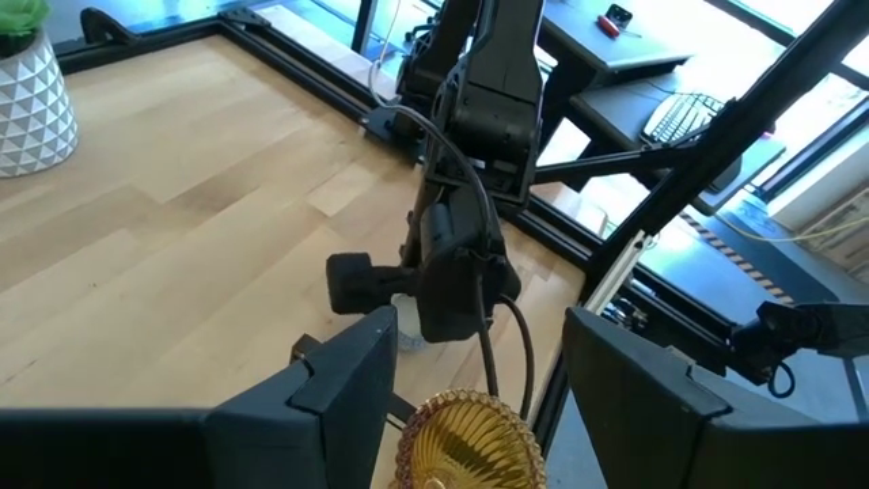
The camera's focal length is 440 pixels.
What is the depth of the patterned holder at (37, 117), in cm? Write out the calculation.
True size ≈ 13.7 cm
Opposite edges: (38, 33), (38, 170)
Size in the image = 170 - 33 = 137 px
Distance from the camera = focal length · true size / size in the image = 440 · 13.7 / 137 = 44.0 cm
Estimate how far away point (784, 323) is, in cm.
57.8
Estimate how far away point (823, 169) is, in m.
2.79
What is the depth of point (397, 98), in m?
0.74
